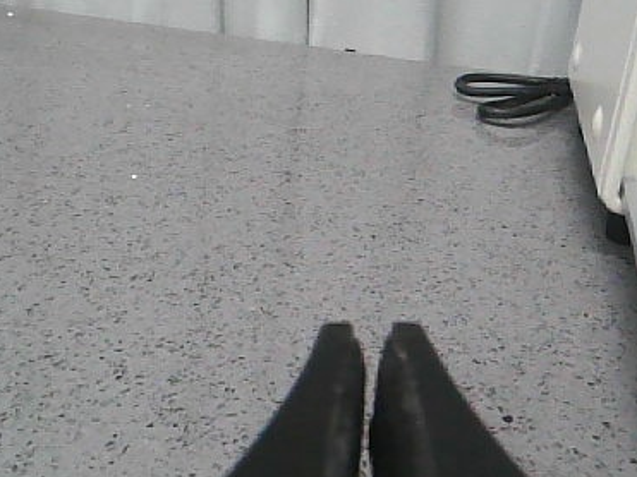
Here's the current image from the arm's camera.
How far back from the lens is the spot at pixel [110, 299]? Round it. 36cm
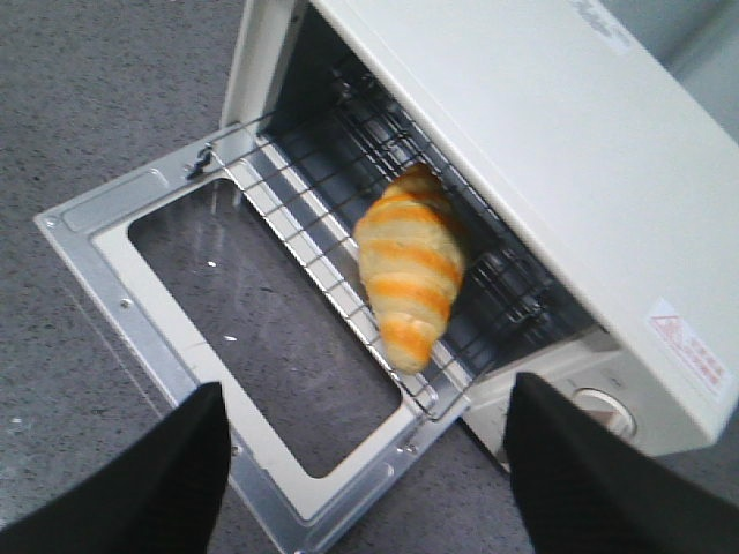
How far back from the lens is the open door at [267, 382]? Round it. 41cm
